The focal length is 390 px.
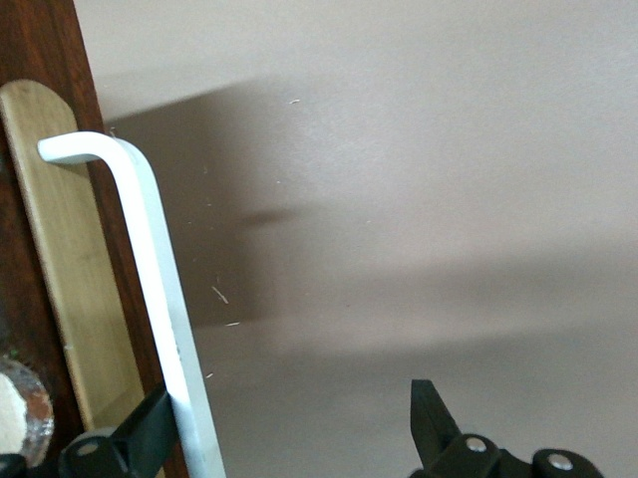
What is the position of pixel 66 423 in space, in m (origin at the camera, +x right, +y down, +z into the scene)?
(-0.088, 0.062, 0.131)

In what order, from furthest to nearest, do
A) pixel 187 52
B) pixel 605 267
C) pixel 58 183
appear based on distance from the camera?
1. pixel 187 52
2. pixel 605 267
3. pixel 58 183

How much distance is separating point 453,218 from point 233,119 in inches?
6.53

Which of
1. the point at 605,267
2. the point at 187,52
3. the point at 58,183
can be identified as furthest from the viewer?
the point at 187,52

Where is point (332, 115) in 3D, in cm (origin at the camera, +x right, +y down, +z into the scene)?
(0.7, -8.7, 26.0)

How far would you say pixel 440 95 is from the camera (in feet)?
0.811

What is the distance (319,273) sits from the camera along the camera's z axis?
0.276m

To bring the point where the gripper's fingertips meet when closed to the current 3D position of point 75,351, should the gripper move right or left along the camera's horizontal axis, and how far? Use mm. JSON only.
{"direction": "left", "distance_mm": 76}

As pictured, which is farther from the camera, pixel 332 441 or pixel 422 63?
pixel 332 441

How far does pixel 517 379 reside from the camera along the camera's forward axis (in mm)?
261

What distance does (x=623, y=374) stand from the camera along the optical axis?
0.820 feet

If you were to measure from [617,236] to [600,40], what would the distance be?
119mm

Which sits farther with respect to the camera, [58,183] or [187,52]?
[187,52]

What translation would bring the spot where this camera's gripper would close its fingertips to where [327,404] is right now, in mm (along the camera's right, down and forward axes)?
(14, 58, 123)

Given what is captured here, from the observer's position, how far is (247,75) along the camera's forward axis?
0.266 m

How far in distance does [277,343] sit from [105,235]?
16.1 cm

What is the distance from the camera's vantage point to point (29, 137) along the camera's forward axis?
0.442ft

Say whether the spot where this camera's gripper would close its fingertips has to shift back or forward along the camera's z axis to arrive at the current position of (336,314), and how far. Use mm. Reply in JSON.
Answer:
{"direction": "forward", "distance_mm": 113}

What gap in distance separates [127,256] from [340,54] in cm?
18.5

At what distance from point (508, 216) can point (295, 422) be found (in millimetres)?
214

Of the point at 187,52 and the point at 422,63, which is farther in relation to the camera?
the point at 187,52

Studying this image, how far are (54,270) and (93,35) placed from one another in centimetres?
23.2

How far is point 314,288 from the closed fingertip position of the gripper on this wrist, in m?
0.117

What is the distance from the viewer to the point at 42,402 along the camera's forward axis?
126 millimetres

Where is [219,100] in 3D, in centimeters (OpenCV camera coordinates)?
(-7.2, -10.1, 27.2)

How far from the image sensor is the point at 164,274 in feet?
0.429

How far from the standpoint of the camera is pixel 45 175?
0.137 metres
